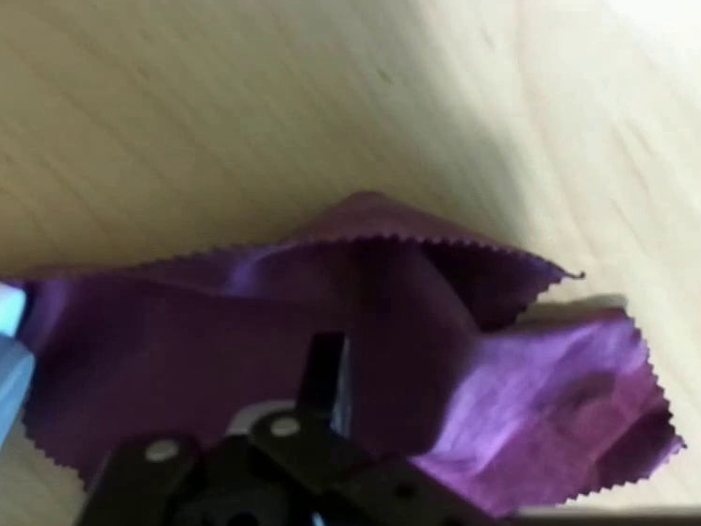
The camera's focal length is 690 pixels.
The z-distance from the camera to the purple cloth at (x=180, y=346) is 179 millimeters.
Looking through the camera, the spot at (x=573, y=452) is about 203 millimeters away.
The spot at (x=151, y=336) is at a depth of 178 millimeters.
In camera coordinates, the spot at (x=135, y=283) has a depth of 174 millimeters.
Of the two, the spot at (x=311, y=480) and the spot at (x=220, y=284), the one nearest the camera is the spot at (x=311, y=480).
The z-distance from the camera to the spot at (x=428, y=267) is 174 millimeters.
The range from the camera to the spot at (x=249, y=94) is 166 millimeters.
